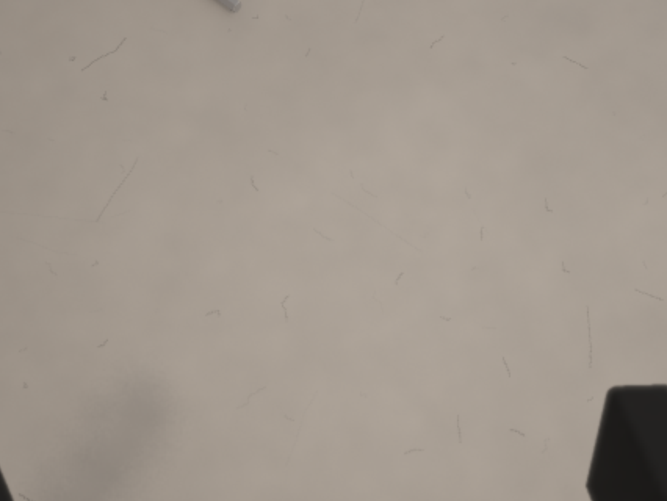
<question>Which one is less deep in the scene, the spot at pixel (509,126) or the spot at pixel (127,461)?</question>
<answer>spot at pixel (127,461)</answer>
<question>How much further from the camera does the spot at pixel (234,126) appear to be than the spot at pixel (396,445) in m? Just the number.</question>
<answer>0.051</answer>
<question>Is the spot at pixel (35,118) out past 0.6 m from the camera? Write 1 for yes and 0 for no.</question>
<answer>0</answer>
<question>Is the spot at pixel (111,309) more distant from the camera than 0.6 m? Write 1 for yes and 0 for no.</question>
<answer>0</answer>
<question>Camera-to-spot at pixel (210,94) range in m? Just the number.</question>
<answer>0.332</answer>
